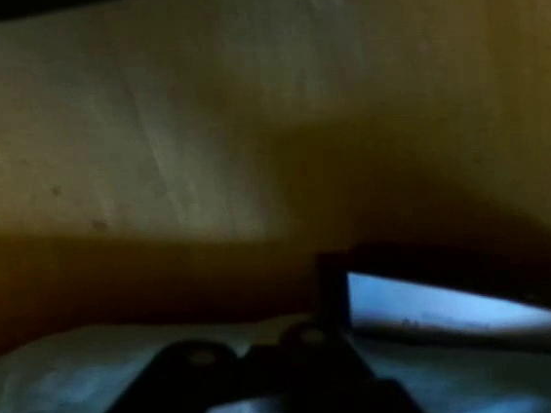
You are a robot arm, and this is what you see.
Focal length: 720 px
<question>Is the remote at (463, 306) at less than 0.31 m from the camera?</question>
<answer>Yes</answer>
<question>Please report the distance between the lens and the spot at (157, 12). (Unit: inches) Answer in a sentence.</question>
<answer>In camera coordinates, the spot at (157, 12) has a depth of 6.7 in.</answer>
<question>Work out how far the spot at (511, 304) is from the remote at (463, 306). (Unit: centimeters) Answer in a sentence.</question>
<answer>The 3D distance between the spot at (511, 304) and the remote at (463, 306) comes to 0.9 cm.</answer>
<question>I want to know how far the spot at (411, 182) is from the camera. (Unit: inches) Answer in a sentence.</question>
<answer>The spot at (411, 182) lies at roughly 6.6 in from the camera.</answer>
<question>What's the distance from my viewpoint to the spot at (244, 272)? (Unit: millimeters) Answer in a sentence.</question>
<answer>The z-distance from the camera to the spot at (244, 272) is 198 mm.</answer>
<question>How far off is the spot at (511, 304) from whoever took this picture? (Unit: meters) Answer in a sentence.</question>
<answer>From the viewpoint of this photo, the spot at (511, 304) is 0.138 m away.</answer>
